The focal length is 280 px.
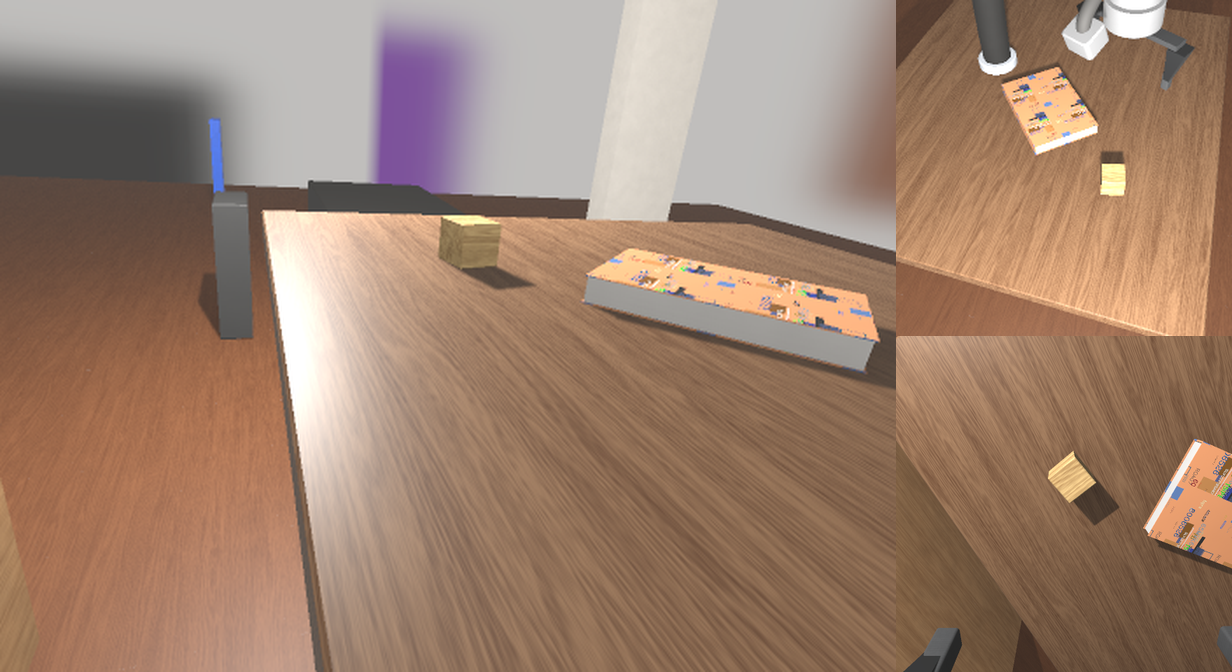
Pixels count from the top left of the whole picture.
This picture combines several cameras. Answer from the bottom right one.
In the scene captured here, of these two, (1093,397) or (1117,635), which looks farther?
(1117,635)

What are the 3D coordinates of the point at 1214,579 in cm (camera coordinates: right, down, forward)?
(23.1, 11.6, 42.8)

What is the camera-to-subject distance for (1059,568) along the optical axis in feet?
1.375

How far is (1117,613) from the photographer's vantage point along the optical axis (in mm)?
450

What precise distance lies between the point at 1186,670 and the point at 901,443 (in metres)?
0.584

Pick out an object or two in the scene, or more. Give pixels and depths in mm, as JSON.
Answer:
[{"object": "cube", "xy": [1071, 477], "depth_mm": 326}, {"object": "book", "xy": [1223, 512], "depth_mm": 363}]

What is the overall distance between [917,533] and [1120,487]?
66.9cm

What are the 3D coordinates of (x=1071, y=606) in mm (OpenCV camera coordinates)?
(11, 165, 444)

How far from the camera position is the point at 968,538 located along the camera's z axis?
1.311 ft

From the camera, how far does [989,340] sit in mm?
311

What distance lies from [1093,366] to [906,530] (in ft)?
2.259

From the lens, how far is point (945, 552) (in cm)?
88.4

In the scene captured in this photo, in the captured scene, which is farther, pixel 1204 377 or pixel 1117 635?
pixel 1117 635

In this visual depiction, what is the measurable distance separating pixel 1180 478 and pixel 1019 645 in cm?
124.4

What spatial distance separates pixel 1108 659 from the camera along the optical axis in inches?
19.13

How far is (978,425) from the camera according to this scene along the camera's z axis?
0.344m

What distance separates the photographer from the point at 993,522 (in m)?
0.391
